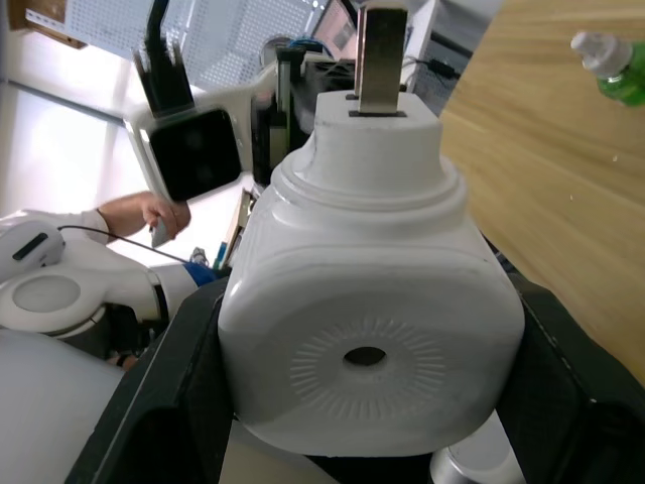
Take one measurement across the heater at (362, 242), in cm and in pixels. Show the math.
Actual size ≈ 4.7 cm
Endpoints: (223, 298), (465, 202)
Size in the image = √((465 - 223)² + (298 - 202)²) = 260 px
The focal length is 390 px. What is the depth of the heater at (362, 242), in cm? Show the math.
Distance from the camera = focal length · actual size / size in the image = 390 · 4.7 / 260 = 7.0 cm
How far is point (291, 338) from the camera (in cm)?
7.0
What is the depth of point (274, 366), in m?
0.07
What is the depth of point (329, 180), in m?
0.07
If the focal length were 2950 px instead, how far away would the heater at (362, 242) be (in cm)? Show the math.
Distance from the camera = focal length · actual size / size in the image = 2950 · 4.7 / 260 = 53.3 cm
